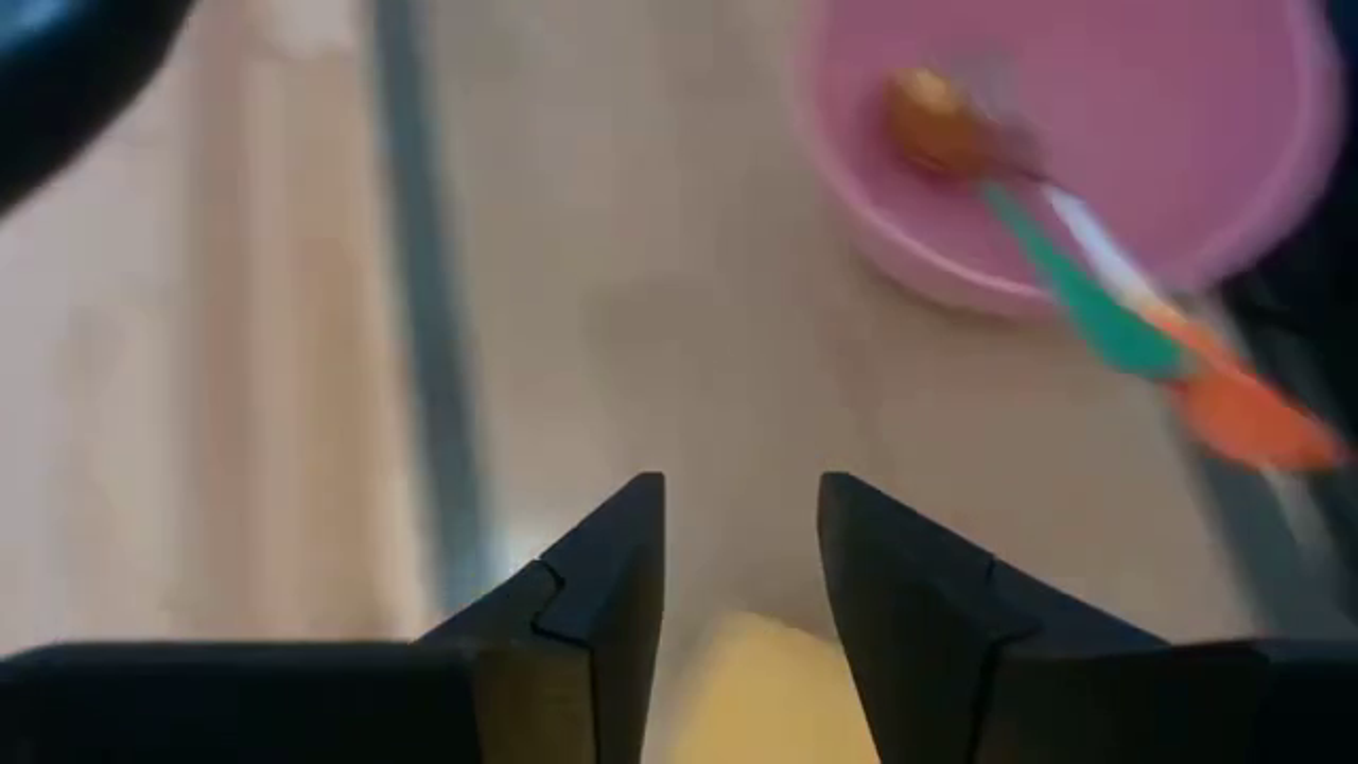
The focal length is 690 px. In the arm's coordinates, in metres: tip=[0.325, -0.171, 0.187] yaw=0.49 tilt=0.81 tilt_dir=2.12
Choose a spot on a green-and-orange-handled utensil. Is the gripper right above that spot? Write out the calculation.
Green-and-orange-handled utensil: pixel (1104, 319)
Spot straight below the gripper: (739, 626)
Gap right in the image ≈ 0.090 m
Gap up in the image ≈ 0.058 m
Image right, in the arm's axes = (cos(yaw), sin(yaw)) = (cos(0.49), sin(0.49)) = (0.882, 0.471)
Image up, in the arm's axes = (-sin(yaw), cos(yaw)) = (-0.471, 0.882)
Move = gap right × image right + gap up × image up = 0.090 × (0.882, 0.471) + 0.058 × (-0.471, 0.882) = (0.052, 0.094) m
Goal = tip + move = (0.325, -0.171) + (0.052, 0.094) = (0.377, -0.077) m
Distance to move = √(0.052² + 0.094²) = 0.107 m
Lined up (within 0.02 m)? 0.107 ≥ 0.02, so no
